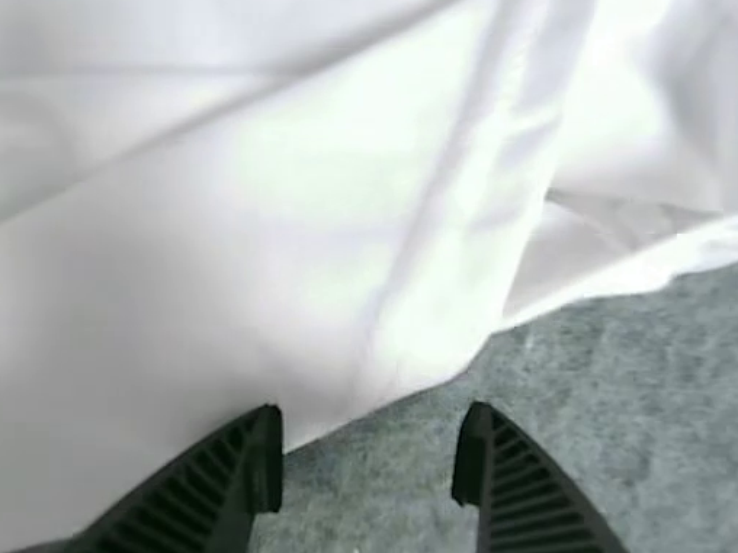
[request] Depth reading at the point at (204, 407)? Use a full sentence.
[reply] From the look of it, the point at (204, 407) is 0.141 m from the camera.
[request] distance from camera to the point at (452, 182)? Use a full sentence.
[reply] From the viewpoint of this photo, the point at (452, 182) is 0.157 m away.
[request] Please estimate how far the point at (452, 182) lies from the point at (536, 125). Reply in plain English.
[reply] Straight-line distance, the point at (452, 182) to the point at (536, 125): 0.023 m.
